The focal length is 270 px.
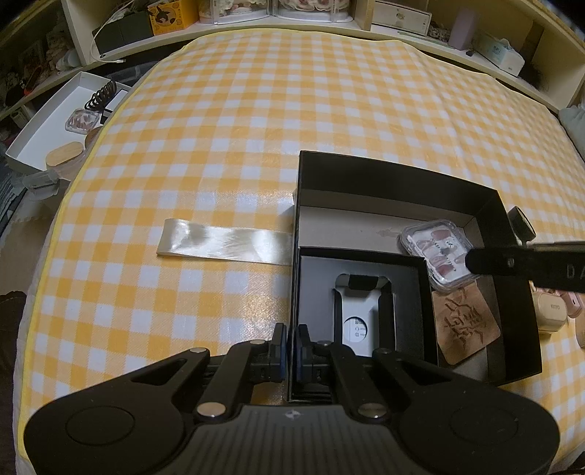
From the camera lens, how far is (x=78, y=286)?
0.204 metres

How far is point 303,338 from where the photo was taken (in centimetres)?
11.9

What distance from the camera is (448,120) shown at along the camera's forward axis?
1.072 ft

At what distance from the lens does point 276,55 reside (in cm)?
36.7

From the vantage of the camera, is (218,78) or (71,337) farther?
(218,78)

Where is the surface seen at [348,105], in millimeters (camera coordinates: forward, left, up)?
(320, -78, 219)

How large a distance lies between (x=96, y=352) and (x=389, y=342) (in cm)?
24.0

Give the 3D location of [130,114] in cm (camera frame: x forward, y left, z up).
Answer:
(29.4, 22.8, 21.6)

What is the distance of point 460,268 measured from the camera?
0.227 metres

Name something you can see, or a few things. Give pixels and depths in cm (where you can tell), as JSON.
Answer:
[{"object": "yellow carton", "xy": [169, 16]}, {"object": "yellow-and-white checked cloth", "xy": [292, 121], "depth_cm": 29.9}, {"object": "white tray", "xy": [48, 121]}]

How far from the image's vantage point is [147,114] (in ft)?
0.968

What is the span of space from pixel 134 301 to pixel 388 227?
245 mm

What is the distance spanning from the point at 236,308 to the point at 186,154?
0.182m

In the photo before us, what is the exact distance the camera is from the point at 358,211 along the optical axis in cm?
25.7

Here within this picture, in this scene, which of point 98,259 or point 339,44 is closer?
point 98,259

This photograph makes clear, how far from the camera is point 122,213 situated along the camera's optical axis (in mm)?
236

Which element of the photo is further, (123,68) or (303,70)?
(123,68)

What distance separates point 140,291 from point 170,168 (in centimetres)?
13.6
